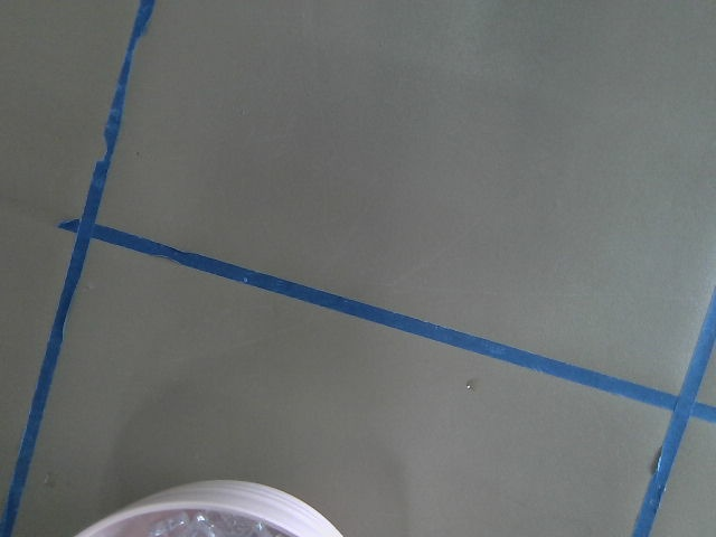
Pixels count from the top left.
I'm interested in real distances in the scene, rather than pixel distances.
how far apart the spot at (55, 201) and the spot at (436, 184)
Reply in plain English.
=> Approximately 0.252 m.
how far apart the spot at (73, 216) and the spot at (648, 433)
Reply in plain English.
=> Approximately 0.396 m.
how far apart the spot at (516, 168) and the spot at (180, 440)
Reply in plain English.
=> Approximately 0.280 m.
What's the range from the camera to the spot at (188, 44)? Reply in plain English.
=> 0.335 m.
